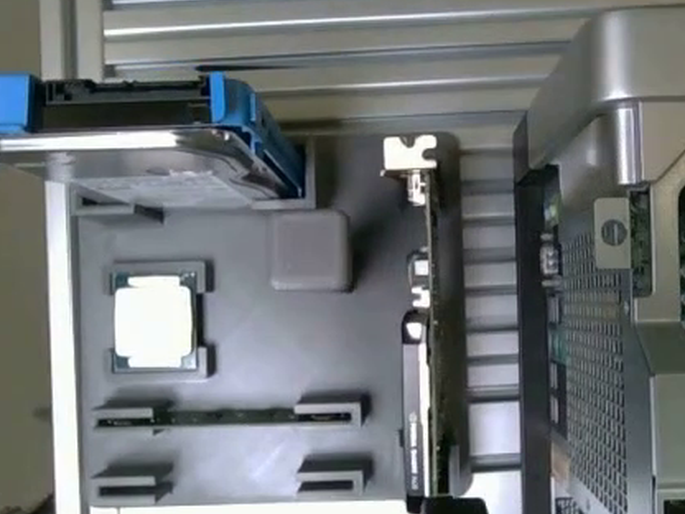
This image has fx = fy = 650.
Query: Need the farther of the gpu @ 435,351 and the memory stick @ 228,411 from the camera.
Result: the memory stick
Query: Q: distance between the processor chip @ 162,323 and the memory stick @ 228,411? [cm]
Result: 6.1 centimeters
Query: Find the depth of the grey tray @ 234,226. [cm]
Result: 37.7 centimeters
Query: Which one is farther, camera-wise: the processor chip @ 162,323 or the point at 97,149?
Result: the processor chip @ 162,323
Query: How far back from the lens is the point at 531,457? [cm]
Result: 34.2 centimeters
